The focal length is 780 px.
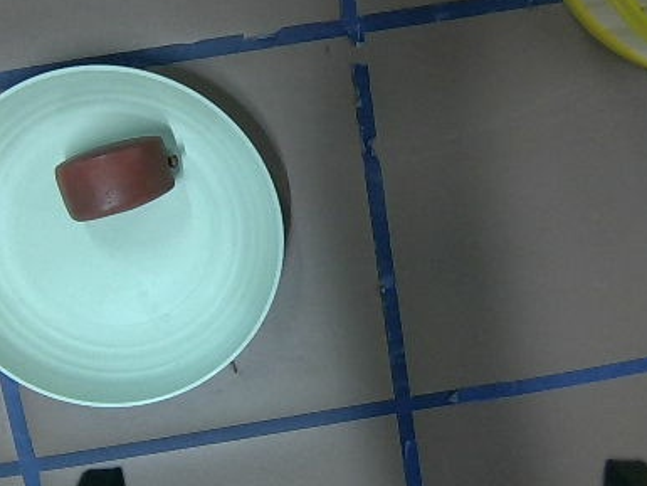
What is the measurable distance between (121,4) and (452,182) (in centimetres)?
22.1

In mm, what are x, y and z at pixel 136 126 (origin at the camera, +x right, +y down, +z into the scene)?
(-109, -68, 448)

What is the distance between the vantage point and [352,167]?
1.533 feet

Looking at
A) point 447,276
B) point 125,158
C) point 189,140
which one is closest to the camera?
point 125,158

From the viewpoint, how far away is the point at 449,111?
1.520 feet

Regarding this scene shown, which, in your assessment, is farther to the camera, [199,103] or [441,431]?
[441,431]

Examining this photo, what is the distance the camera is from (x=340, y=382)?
0.50m

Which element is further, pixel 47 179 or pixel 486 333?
pixel 486 333

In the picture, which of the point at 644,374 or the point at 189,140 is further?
the point at 644,374

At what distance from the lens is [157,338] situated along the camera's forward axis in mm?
479

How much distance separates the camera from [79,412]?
493mm

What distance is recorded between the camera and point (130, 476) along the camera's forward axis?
506 mm

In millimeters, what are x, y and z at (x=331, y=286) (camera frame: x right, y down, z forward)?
(5, 27, 485)

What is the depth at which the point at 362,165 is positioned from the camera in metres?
0.47

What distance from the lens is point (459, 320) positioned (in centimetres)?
49.6

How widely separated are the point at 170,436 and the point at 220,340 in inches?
3.11

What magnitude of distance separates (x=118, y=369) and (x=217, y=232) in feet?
0.34

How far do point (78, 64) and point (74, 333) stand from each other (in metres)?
0.16

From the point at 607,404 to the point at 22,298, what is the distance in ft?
1.24

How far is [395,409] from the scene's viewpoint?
0.51 meters

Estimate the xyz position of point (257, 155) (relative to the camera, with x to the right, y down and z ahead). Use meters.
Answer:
(-0.037, -0.050, 0.440)

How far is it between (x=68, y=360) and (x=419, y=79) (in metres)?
0.27

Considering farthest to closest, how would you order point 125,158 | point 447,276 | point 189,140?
point 447,276, point 189,140, point 125,158
